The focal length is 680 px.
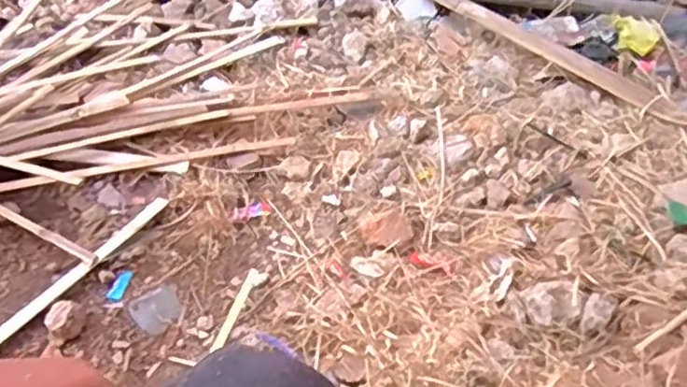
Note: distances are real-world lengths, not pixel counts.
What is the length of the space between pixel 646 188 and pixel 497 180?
0.796 ft

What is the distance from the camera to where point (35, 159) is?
1.04 meters

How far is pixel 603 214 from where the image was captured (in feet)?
3.48

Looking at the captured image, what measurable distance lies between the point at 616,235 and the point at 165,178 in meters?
0.70

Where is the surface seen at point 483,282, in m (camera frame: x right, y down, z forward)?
(0.199, 0.127, 0.963)

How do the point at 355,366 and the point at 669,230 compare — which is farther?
the point at 669,230

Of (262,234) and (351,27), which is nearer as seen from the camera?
(262,234)

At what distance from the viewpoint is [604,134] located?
3.859 feet

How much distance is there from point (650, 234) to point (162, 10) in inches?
37.25

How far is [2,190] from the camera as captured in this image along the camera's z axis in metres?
1.01

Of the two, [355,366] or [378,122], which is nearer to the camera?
[355,366]

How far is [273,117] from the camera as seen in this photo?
115.6cm

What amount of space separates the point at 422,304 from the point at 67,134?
1.999 feet

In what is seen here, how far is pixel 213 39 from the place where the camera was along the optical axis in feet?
4.17

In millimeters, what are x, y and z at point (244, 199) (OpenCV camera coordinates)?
(-157, 10, 1071)

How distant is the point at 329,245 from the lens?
3.358 ft

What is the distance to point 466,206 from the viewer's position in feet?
3.48

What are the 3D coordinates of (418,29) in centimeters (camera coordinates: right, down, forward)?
(14.8, -32.2, 133.0)

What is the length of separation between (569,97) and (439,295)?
51.5cm

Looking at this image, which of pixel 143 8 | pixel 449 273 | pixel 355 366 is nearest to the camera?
pixel 355 366

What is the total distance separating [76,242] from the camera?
3.338 feet

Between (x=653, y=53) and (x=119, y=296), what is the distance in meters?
1.07

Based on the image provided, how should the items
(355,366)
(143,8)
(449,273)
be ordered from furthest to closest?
(143,8) > (449,273) > (355,366)
